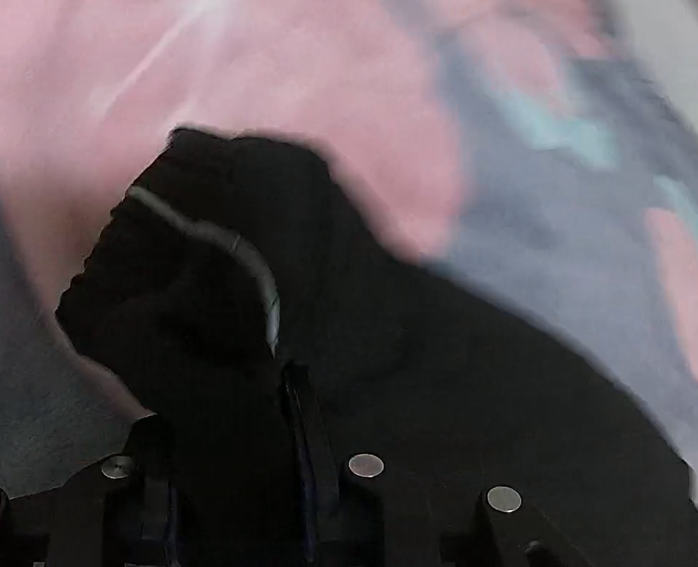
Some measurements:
[request] Depth to point (472, 415), please. Answer in cm. Reply in plain English.
[reply] Seen from the camera, point (472, 415) lies at a depth of 16.2 cm.
[request] Depth to point (82, 389), please. Answer in cm. Reply in plain English.
[reply] Seen from the camera, point (82, 389) lies at a depth of 10.3 cm.
[request] Depth to point (453, 265), please. Answer in cm. Reply in plain English.
[reply] Seen from the camera, point (453, 265) lies at a depth of 18.3 cm.
[request] Depth to point (141, 481), please. Answer in cm. Reply in plain English.
[reply] Seen from the camera, point (141, 481) lies at a depth of 7.4 cm.
[request] Depth to point (290, 8), please. Answer in cm. Reply in plain English.
[reply] Seen from the camera, point (290, 8) lies at a depth of 17.8 cm.
